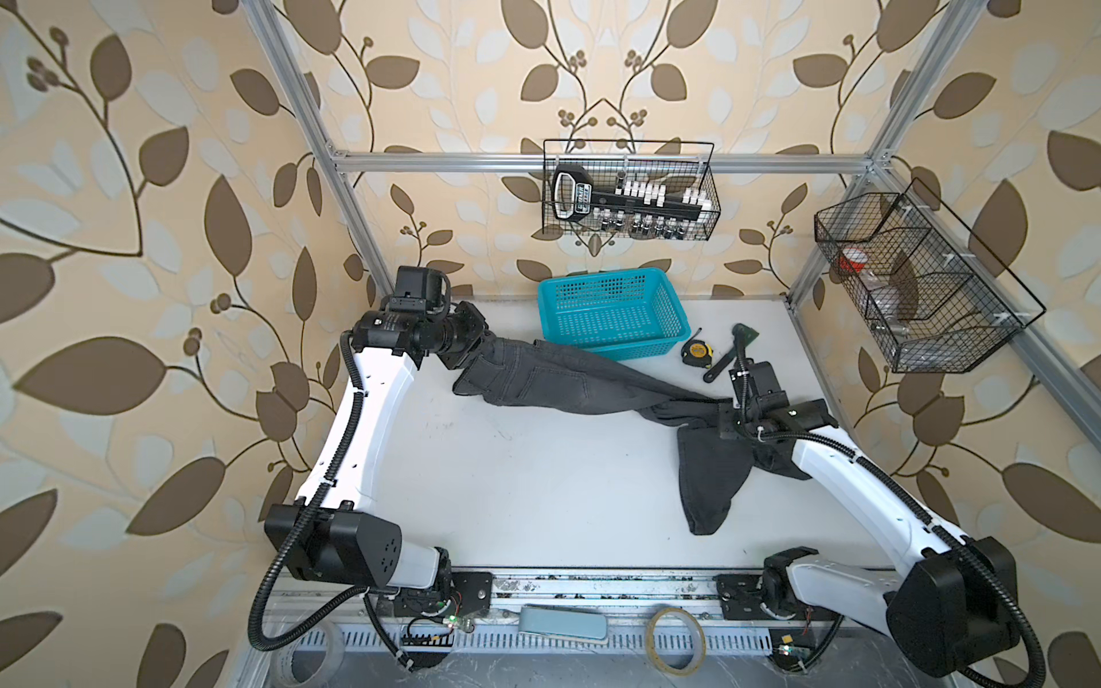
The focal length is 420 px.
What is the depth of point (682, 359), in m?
1.084
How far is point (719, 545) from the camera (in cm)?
82.9
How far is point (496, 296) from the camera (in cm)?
126.1
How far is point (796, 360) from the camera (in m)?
1.091
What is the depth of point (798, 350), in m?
1.120
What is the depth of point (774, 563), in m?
0.674
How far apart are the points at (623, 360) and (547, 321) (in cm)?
21.6
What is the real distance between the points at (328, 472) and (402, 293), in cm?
24.8
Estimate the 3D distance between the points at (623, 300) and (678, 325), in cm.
20.3
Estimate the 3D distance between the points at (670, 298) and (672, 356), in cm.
15.3
